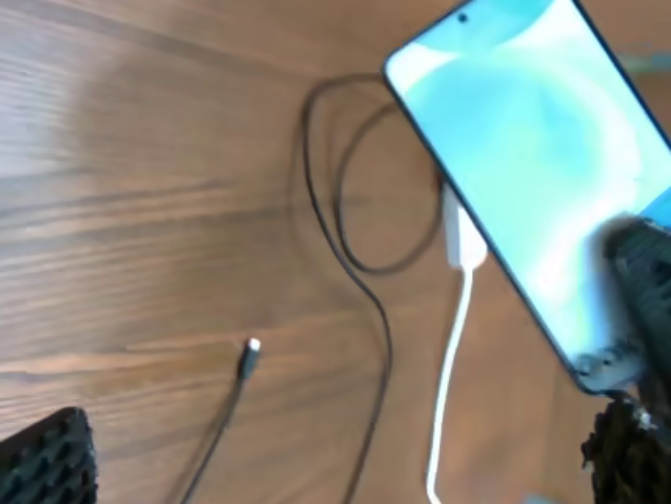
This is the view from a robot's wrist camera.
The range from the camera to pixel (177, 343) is 15 inches.
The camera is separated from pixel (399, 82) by 8 inches.
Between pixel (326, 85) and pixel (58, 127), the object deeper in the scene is pixel (326, 85).
